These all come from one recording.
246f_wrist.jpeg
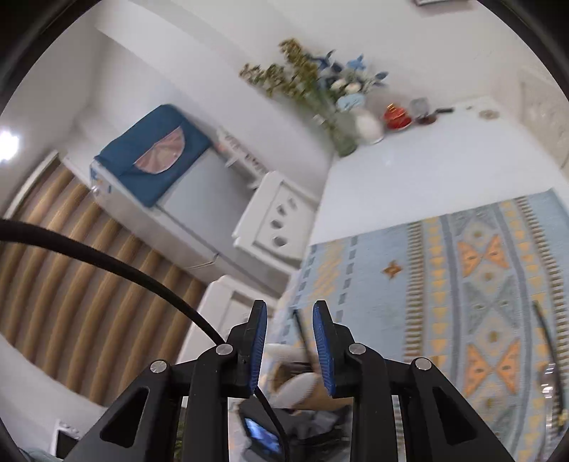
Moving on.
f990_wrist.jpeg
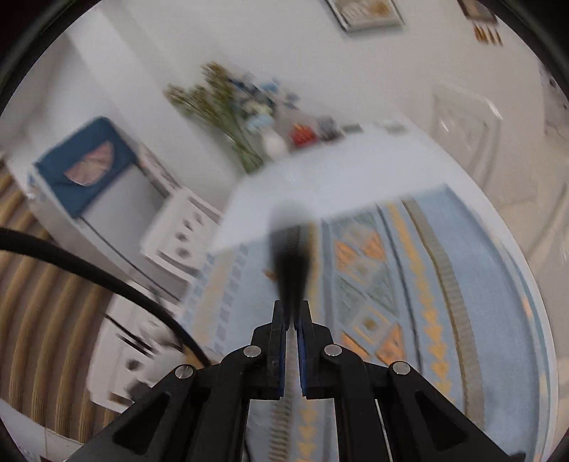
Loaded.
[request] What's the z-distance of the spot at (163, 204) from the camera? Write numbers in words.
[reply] one thousand one hundred sixty-nine millimetres
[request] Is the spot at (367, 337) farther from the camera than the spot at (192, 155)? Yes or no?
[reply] no
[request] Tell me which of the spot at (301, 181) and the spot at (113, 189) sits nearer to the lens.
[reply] the spot at (301, 181)
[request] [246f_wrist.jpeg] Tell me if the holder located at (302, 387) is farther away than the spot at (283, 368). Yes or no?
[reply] no
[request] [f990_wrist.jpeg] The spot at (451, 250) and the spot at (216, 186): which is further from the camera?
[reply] the spot at (216, 186)
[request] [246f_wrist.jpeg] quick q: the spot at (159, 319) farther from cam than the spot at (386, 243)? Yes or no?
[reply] yes
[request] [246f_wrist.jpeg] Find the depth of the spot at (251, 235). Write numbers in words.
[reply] six hundred sixty-four millimetres
